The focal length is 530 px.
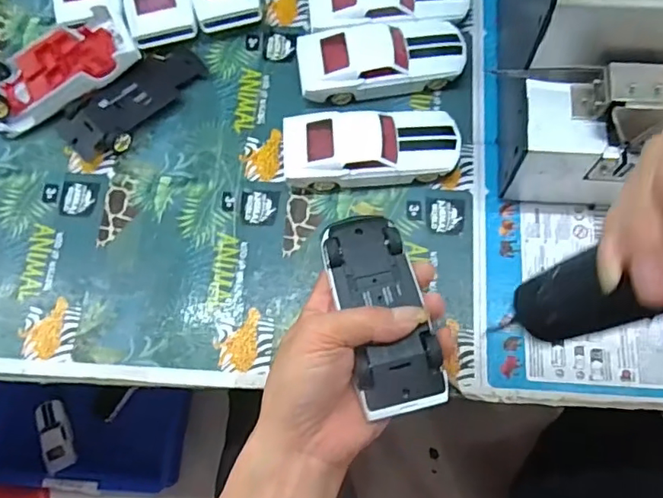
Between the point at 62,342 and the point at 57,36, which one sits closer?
the point at 62,342

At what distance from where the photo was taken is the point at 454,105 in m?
0.427

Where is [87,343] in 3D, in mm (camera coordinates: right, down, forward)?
(-172, 67, 390)

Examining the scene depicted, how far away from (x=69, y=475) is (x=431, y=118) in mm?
1021

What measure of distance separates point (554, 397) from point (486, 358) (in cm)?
5.1

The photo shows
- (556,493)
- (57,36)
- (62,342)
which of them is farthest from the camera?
(556,493)

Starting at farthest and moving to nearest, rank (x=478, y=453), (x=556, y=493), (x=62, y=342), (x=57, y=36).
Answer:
(x=478, y=453) > (x=556, y=493) > (x=57, y=36) > (x=62, y=342)

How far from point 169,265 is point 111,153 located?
10.6cm

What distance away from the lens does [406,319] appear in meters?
0.309

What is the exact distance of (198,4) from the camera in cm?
43.8

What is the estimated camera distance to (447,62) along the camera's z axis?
0.416 m

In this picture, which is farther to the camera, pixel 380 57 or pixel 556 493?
pixel 556 493

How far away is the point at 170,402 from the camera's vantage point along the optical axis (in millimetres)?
1094

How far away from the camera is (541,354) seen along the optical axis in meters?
0.359

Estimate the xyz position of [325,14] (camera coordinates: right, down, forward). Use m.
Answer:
(-0.004, -0.188, 0.431)

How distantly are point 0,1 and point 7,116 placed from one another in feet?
0.416

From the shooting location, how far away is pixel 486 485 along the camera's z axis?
38.69 inches

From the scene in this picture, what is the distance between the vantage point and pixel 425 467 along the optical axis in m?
1.028

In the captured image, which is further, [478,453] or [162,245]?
[478,453]

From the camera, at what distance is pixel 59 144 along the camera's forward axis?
1.432 ft

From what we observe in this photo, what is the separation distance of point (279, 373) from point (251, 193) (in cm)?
16.3

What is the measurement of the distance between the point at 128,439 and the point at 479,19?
0.998 metres

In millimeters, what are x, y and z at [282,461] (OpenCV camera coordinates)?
(-26, 115, 292)
